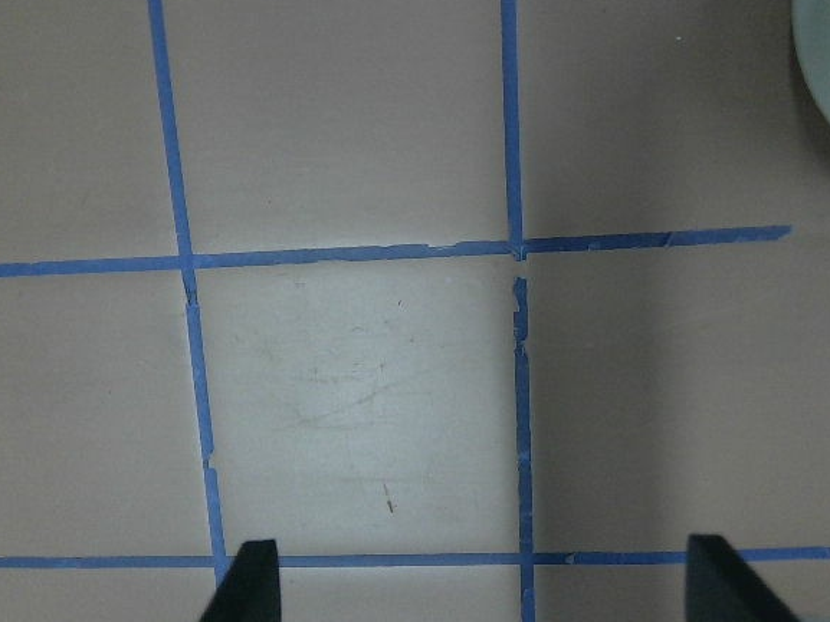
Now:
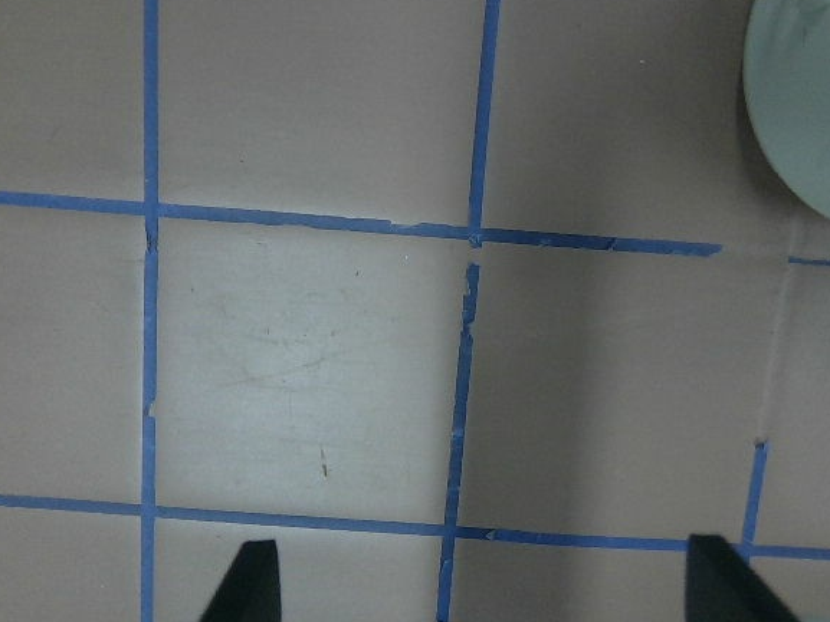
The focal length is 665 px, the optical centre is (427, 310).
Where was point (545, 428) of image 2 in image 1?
[617, 443]
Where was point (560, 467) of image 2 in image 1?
[638, 482]
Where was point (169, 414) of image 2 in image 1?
[228, 464]
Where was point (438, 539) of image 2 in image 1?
[515, 567]
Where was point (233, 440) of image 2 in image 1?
[295, 484]
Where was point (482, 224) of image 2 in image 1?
[524, 236]
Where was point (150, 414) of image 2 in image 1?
[210, 466]
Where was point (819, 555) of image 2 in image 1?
out of view
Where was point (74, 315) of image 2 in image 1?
[125, 375]
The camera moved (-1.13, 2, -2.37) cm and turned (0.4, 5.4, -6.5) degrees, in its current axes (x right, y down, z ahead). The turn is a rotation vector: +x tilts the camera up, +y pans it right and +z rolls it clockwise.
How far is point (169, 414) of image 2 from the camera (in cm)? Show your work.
In image 1: (228, 464)
Lens distortion: small
Without the rotation = (228, 464) rotated by (-0.4, -5.4, 6.5) degrees = (140, 446)
Shift in y = 446 - 414 = 32 px
Pixels from centre = 446 - 310 = 136 px
Depth = (focal length * move down - pixels from centre * move ahead) / shift = (665 * 2 - 136 * (-2.37)) / 32 = (1330 - (-322.32)) / 32 = 1652.32 / 32 = 51.6 cm
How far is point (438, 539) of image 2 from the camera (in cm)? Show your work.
In image 1: (515, 567)
Lens distortion: small
Without the rotation = (515, 567) rotated by (-0.4, -5.4, 6.5) degrees = (422, 576)
Shift in y = 576 - 539 = 37 px
Pixels from centre = 576 - 310 = 266 px
Depth = (focal length * move down - pixels from centre * move ahead) / shift = (665 * 2 - 266 * (-2.37)) / 37 = (1330 - (-630.42)) / 37 = 1960.42 / 37 = 53.0 cm
